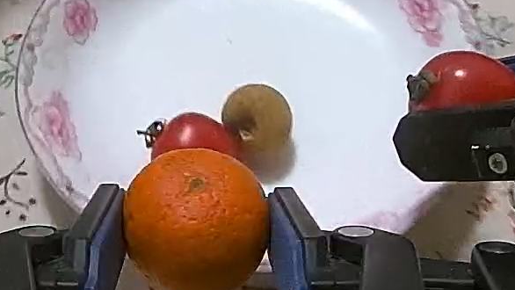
The side of the image the small brown fruit near (x=256, y=109) must move toward to reach the small red tomato near (x=485, y=81) is the right.
Compared with the small red tomato near (x=485, y=81), the small brown fruit near (x=256, y=109) is, in distance from the camera, farther.
